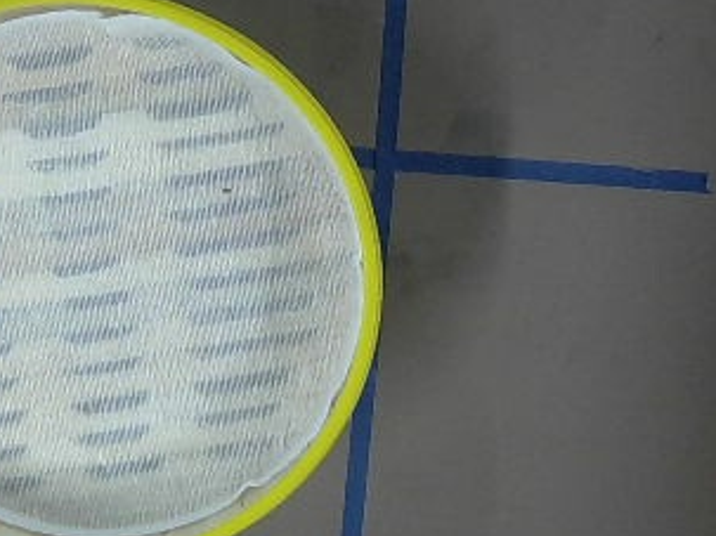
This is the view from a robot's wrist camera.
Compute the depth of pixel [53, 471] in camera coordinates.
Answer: From the look of it, pixel [53, 471] is 18.1 inches from the camera.
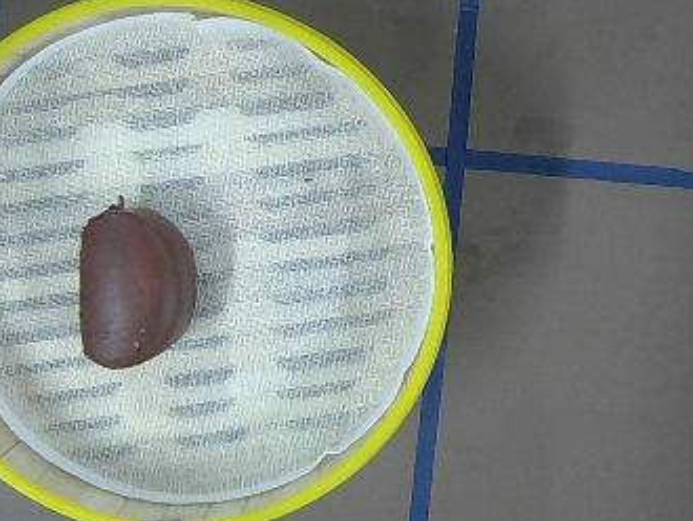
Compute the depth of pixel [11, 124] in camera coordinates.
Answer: From the look of it, pixel [11, 124] is 16.8 inches from the camera.
